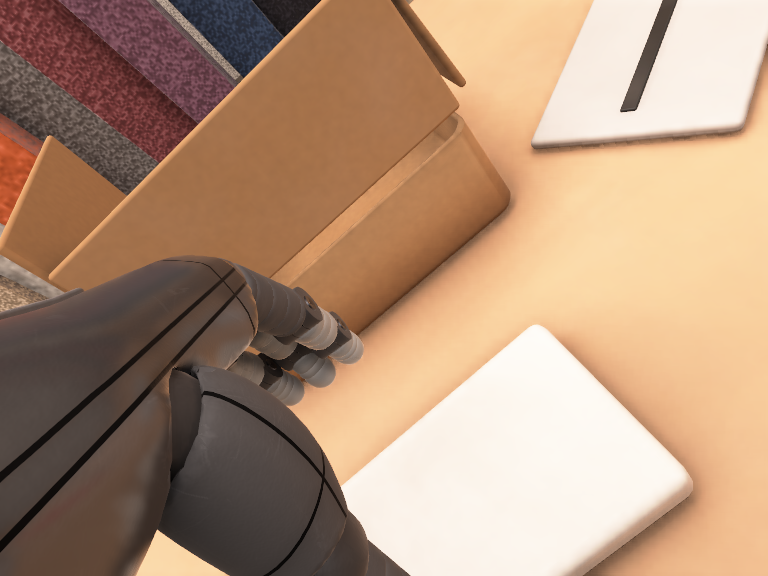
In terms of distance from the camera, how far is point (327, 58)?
0.195 metres

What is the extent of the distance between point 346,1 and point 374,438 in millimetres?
191

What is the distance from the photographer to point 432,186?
0.805ft

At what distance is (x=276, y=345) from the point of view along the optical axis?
16.9 cm

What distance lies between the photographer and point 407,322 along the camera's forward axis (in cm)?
27.4

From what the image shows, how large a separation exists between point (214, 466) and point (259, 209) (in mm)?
164

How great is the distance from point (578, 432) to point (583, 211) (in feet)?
0.379

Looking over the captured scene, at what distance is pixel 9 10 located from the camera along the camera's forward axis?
1.697 feet

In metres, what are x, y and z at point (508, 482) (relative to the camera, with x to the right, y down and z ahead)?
(0.045, 0.070, 0.179)

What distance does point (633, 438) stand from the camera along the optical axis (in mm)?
163

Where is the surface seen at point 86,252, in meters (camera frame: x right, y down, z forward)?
(-0.124, -0.015, 0.208)

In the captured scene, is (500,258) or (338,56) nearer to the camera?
(338,56)

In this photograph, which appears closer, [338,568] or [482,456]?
[338,568]

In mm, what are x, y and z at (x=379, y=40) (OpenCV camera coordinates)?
(-2, -97, 197)

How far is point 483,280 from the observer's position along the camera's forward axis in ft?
0.846

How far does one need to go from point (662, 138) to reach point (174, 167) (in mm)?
221

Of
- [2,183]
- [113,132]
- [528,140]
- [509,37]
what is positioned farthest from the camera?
[113,132]

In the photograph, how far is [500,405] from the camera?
0.196 metres

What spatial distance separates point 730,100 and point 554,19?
0.525 feet

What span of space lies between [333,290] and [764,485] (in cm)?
18.9

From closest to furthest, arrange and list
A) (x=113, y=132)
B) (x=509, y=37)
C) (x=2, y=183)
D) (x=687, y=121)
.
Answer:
(x=687, y=121), (x=509, y=37), (x=2, y=183), (x=113, y=132)

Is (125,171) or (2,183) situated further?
(125,171)

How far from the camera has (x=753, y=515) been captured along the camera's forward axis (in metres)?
0.150
